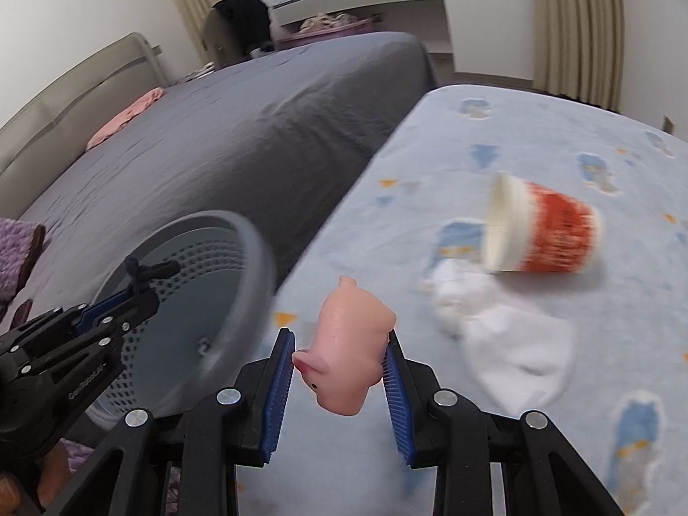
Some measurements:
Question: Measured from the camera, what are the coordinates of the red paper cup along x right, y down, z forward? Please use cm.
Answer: (12.6, -2.5, 16.0)

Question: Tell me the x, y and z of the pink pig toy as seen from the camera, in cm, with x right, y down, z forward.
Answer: (0.2, 3.3, 10.2)

